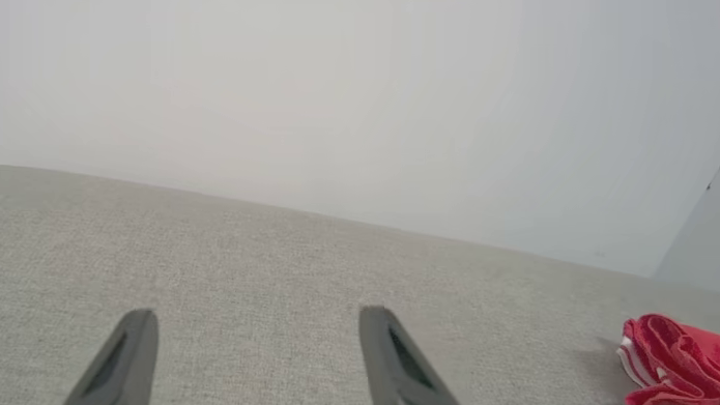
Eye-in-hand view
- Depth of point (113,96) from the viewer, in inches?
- 24.2 in
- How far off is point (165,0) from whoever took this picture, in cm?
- 58.5 cm
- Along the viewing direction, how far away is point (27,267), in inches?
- 12.5 in
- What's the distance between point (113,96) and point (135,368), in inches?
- 24.6 in
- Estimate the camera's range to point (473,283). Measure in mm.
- 453 mm
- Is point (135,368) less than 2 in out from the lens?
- no
